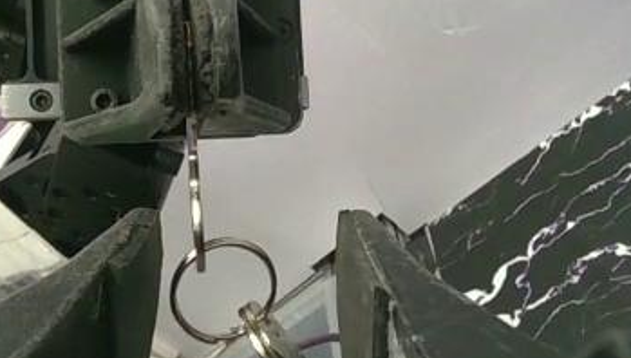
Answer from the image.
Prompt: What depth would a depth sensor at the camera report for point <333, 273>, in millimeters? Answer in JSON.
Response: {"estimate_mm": 815}

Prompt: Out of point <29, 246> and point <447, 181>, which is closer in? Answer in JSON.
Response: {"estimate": "point <29, 246>"}

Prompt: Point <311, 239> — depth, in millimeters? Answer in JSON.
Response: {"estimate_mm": 812}

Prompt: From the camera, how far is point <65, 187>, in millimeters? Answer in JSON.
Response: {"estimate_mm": 314}

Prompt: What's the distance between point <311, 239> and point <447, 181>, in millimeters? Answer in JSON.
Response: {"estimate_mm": 151}

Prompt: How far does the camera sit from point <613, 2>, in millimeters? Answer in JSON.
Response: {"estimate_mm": 694}

